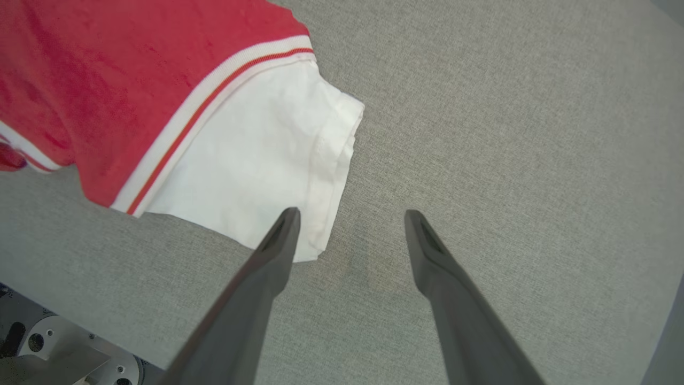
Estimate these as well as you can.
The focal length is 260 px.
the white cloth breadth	0.09 m
